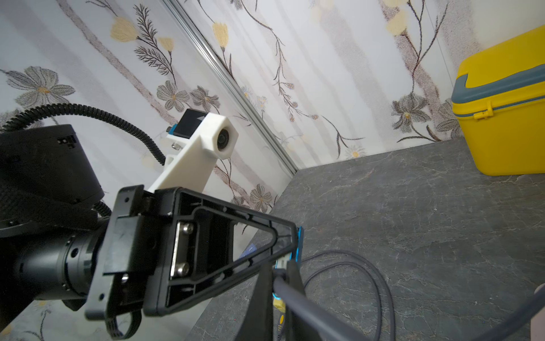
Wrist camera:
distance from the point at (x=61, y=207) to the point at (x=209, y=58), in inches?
Around 29 inches, point to point.
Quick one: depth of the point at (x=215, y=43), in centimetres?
Around 72 centimetres.
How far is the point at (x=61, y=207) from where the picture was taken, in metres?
0.13 metres from the camera.
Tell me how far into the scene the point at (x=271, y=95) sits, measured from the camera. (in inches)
About 29 inches.
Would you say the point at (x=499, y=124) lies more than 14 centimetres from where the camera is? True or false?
true
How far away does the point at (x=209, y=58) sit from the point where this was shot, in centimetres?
It's roughly 74 centimetres from the lens.
